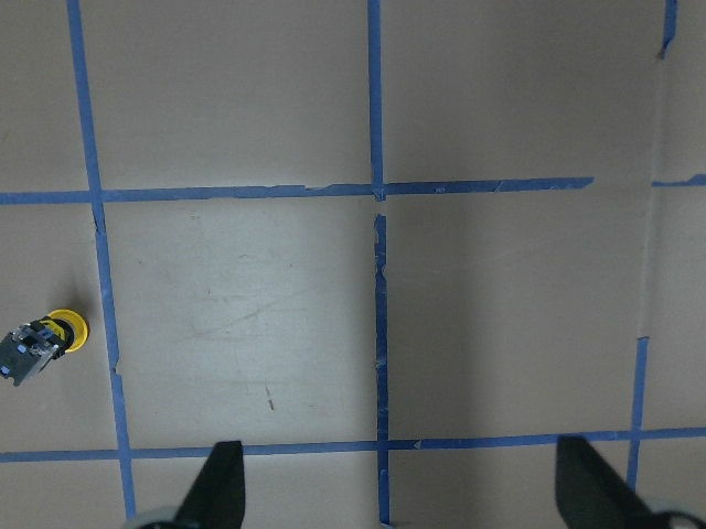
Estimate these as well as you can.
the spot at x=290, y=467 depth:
48.3 centimetres
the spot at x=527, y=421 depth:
48.1 centimetres
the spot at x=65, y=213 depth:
43.4 centimetres
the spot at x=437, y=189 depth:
43.9 centimetres
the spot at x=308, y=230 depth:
44.2 centimetres
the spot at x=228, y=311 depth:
45.4 centimetres
